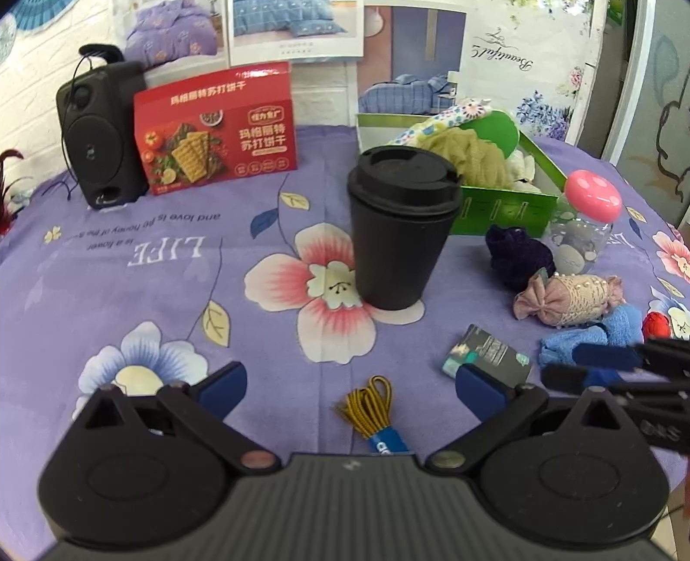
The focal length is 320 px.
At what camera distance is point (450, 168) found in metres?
0.221

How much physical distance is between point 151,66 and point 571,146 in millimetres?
843

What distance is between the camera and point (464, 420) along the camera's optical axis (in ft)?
0.678

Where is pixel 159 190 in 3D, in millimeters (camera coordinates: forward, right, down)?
(420, -282, -137)

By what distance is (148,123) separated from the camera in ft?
1.146

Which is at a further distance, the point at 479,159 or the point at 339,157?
the point at 339,157

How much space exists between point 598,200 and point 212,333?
36.5cm

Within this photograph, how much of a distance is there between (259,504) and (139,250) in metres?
0.375

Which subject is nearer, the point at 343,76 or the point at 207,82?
the point at 207,82

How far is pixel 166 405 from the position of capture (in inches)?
3.01

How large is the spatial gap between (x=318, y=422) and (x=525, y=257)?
0.224m

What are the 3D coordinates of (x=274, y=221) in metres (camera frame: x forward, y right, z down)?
(0.365, -0.082, -0.069)

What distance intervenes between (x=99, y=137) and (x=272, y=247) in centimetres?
32.6

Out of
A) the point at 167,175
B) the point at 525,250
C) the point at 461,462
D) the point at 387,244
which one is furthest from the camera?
the point at 167,175

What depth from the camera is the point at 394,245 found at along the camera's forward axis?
0.737 ft

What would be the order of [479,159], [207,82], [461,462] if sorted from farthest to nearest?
[207,82] → [479,159] → [461,462]

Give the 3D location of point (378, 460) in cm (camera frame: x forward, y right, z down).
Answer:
(6.0, 0.7, 3.8)

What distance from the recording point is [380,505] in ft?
0.153

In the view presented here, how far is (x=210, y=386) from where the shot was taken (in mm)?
104

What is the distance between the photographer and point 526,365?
0.212 m

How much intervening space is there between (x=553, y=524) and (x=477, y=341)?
0.208m

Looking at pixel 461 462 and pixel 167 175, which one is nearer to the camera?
pixel 461 462

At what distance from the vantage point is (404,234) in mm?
214
